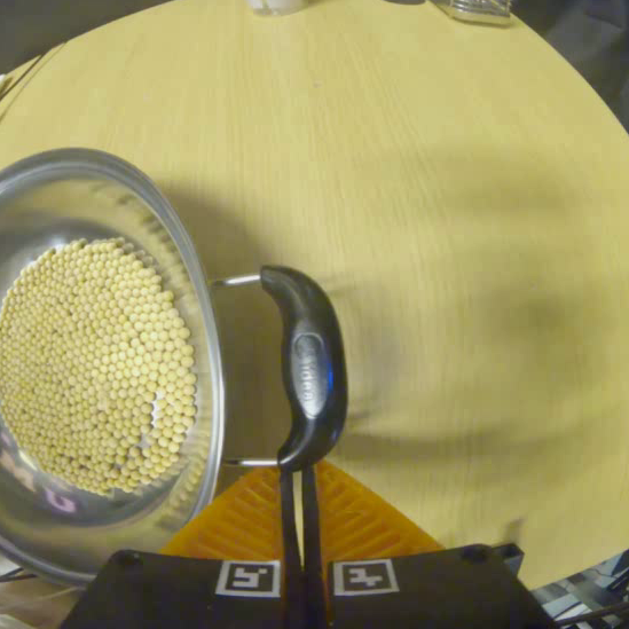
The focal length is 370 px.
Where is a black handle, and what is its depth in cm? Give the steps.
Pixel: (313, 369)
Opposite edges: (282, 368), (344, 362)
Size in the image = sqrt((344 - 282)^2 + (368 - 362)^2) = 62 px
True size ≈ 2.0 cm
Depth = focal length * true size / size in the image = 370 * 2.0 / 62 = 11.9 cm
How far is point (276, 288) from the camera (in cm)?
12.8
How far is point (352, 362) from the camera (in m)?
0.189
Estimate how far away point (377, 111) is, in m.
0.223
